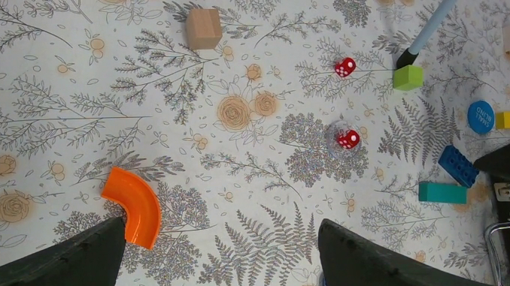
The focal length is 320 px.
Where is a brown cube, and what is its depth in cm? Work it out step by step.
Position in the image: (202, 19)
Edge pixels: (186, 29), (220, 29)
Size in the image = 220 - 186 = 34 px
Actual size: about 3.5 cm
Depth = focal length * actual size / size in the image = 320 * 3.5 / 34 = 32.9 cm
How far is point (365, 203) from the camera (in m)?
0.416
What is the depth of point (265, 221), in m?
0.372
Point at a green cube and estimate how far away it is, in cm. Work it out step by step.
Position in the image: (408, 75)
Edge pixels: (408, 65), (408, 90)
Size in the image = 90 - 65 = 25 px
Actual size: about 3.2 cm
Depth = focal length * actual size / size in the image = 320 * 3.2 / 25 = 41.0 cm
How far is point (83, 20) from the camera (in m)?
0.320
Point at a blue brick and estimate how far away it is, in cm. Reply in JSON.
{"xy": [455, 164], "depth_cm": 45.5}
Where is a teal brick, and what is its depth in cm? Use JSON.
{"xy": [438, 193], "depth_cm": 44.3}
